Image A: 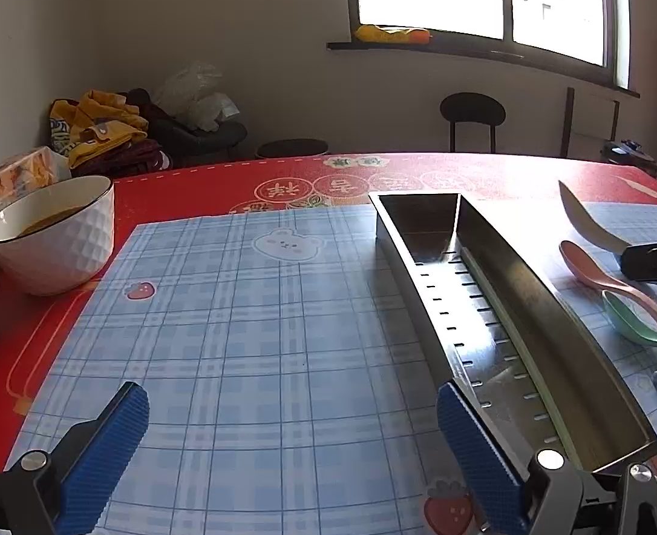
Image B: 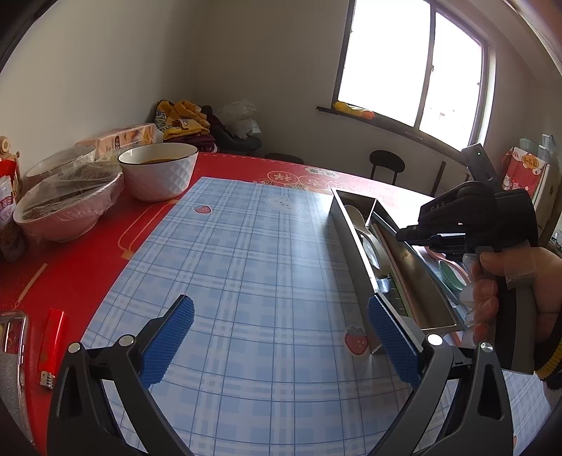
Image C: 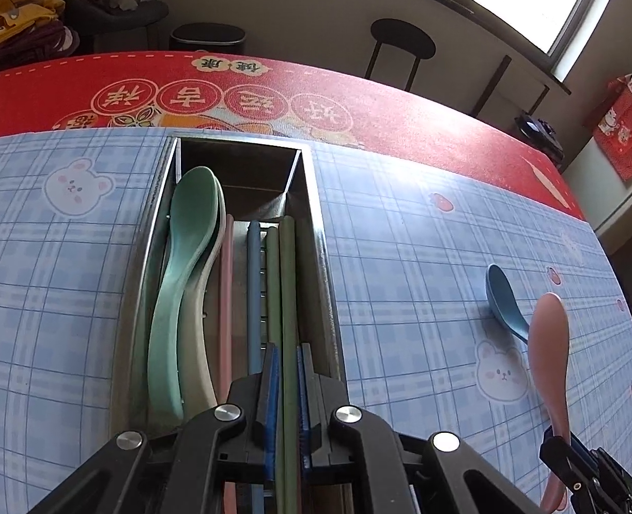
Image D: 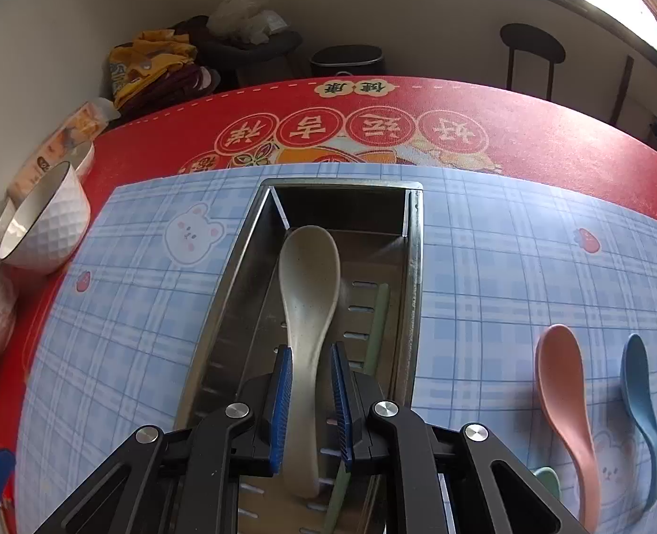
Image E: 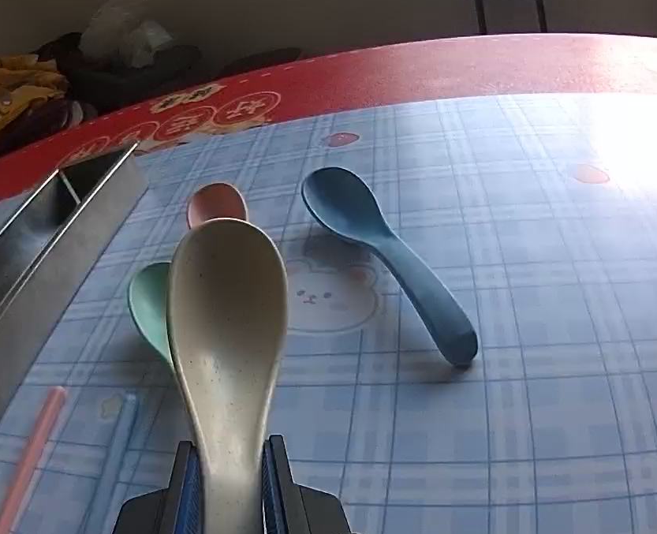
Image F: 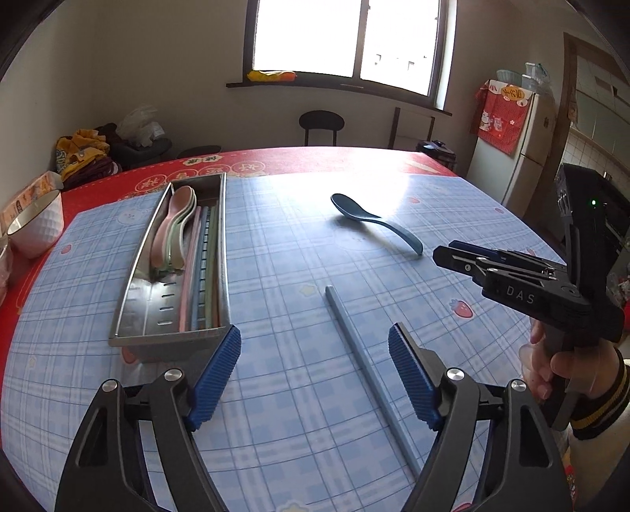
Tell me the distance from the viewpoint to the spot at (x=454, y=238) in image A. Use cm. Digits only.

34.1

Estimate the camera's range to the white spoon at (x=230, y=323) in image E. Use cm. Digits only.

13.6

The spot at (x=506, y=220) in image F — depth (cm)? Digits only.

41.4

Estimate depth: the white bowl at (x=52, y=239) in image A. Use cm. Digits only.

23.7

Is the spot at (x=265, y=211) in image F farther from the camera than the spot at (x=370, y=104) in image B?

No.

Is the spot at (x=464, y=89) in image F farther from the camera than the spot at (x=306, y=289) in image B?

Yes.

